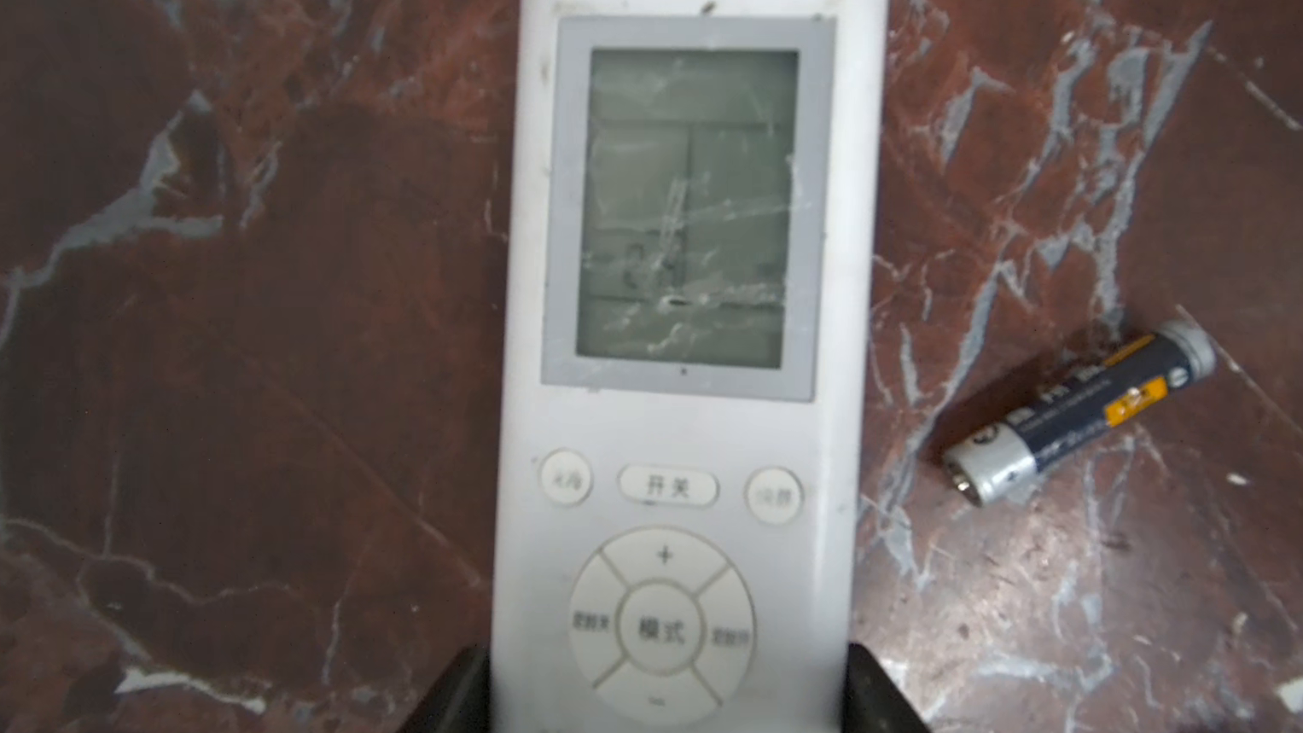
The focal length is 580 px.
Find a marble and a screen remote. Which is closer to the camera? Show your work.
Marble: at (207, 375), depth ~ 10.2 cm
Screen remote: at (685, 198), depth ~ 8.2 cm
Comparison: 8.2 < 10.2
Closer to the camera: screen remote
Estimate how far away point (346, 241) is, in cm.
10.2
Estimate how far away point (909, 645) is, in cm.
10.1
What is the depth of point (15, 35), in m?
0.10
